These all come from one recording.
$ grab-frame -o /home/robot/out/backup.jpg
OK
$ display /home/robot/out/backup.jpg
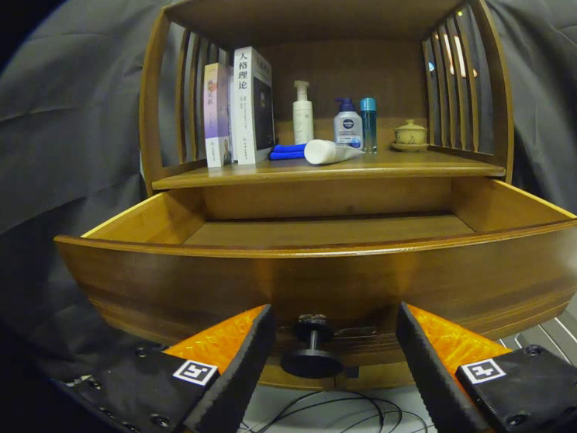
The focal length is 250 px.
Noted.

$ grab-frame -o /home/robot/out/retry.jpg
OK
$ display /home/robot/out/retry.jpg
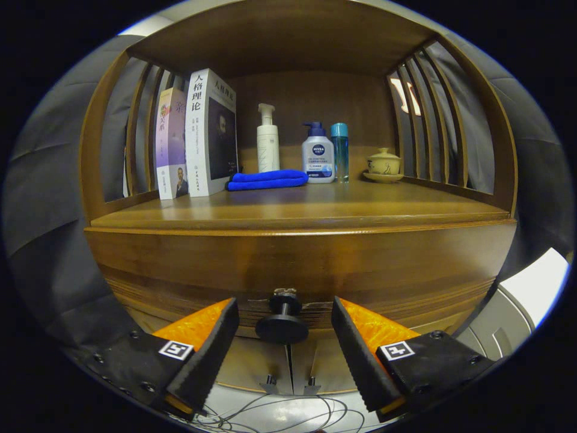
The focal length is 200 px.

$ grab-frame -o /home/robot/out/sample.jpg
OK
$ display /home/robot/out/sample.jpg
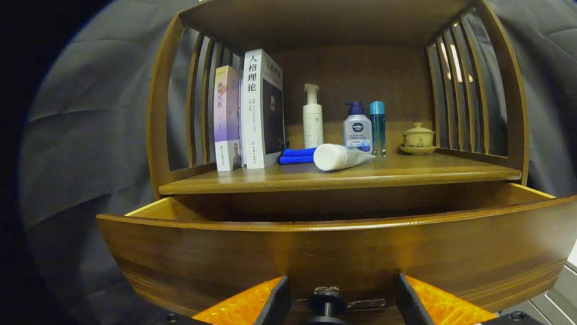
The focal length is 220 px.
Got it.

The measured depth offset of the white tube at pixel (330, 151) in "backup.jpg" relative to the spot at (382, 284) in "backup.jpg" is 204 mm.
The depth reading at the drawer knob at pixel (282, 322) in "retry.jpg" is 109 mm.
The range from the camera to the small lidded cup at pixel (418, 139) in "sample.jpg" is 427 mm.
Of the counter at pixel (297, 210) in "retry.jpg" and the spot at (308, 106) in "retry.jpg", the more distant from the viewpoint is the spot at (308, 106) in "retry.jpg".
